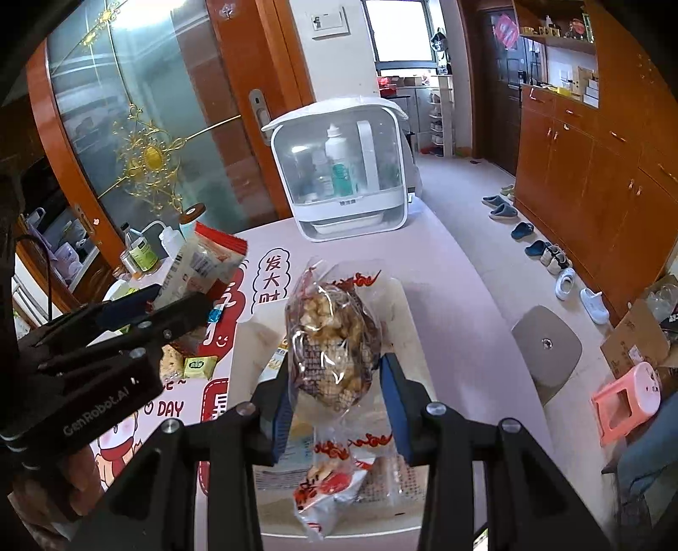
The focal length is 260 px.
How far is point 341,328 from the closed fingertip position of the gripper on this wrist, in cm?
3.2

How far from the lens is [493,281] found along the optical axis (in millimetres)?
1307

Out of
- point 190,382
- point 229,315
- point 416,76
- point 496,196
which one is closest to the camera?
point 190,382

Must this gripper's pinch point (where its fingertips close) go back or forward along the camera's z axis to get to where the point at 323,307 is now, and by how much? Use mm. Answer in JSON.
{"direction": "back", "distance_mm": 24}

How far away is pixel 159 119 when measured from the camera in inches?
18.22

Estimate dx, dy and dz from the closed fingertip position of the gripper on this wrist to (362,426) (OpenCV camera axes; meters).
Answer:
(0.010, 0.029, -0.015)

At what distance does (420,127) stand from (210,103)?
289.1 cm

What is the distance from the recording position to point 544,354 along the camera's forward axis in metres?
0.58

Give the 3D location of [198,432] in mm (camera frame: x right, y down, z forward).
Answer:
(-46, 46, 66)

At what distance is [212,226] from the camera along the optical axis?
0.65m

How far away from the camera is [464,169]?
234.6 cm

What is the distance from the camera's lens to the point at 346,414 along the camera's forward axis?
0.11m

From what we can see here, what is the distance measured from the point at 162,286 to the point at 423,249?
47.8 cm

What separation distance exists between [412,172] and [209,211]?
1.813 ft

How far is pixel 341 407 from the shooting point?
0.340ft

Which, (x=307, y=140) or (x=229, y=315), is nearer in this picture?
(x=307, y=140)

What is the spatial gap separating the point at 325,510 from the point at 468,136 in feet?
11.18

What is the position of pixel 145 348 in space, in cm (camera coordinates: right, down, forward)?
(-8.4, 2.4, 8.7)

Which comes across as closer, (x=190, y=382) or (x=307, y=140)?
(x=190, y=382)

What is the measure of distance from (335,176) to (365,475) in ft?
1.68

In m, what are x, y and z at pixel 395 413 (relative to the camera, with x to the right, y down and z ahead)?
(0.020, 0.045, 0.087)

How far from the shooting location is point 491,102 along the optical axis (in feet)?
6.31

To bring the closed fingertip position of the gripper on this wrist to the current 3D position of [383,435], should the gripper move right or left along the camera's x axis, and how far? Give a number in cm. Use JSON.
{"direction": "right", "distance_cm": 2.1}

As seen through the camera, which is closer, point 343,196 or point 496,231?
point 343,196

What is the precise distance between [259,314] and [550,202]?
1945 mm

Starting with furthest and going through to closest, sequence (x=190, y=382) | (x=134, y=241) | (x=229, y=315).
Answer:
(x=134, y=241)
(x=229, y=315)
(x=190, y=382)

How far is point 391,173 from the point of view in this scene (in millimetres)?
474
